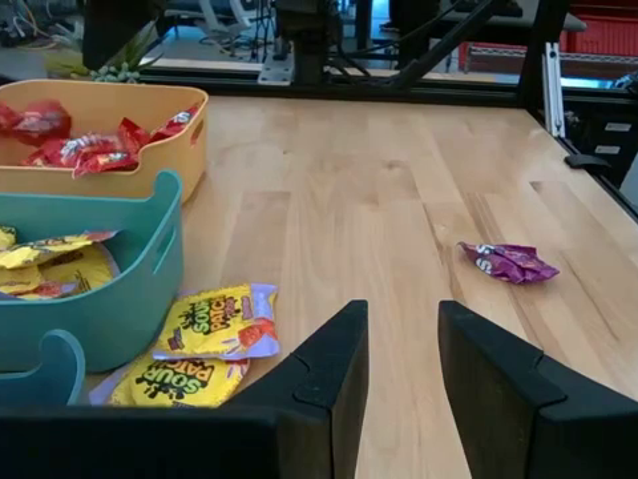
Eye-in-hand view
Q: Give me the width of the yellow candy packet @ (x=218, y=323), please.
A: It measures about 7.1cm.
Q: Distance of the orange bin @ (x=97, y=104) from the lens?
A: That's 46.2cm.
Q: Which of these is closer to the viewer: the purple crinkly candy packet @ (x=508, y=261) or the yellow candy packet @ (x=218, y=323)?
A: Pretty sure it's the yellow candy packet.
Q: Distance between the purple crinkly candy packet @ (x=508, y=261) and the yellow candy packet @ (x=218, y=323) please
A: Best guess: 23.9cm.
